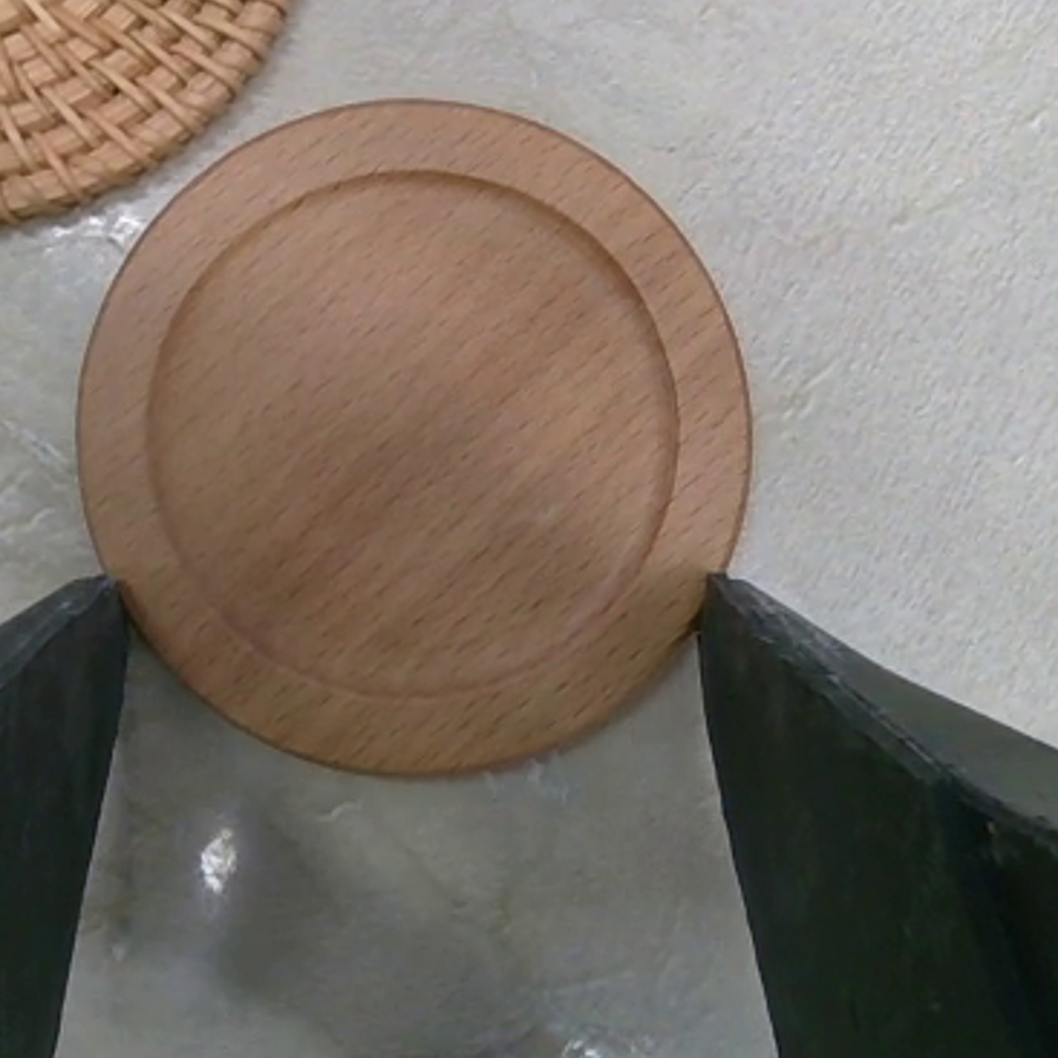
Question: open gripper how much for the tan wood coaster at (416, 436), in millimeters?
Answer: Maybe 87mm.

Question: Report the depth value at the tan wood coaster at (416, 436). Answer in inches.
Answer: The camera is 5.9in from the tan wood coaster at (416, 436).

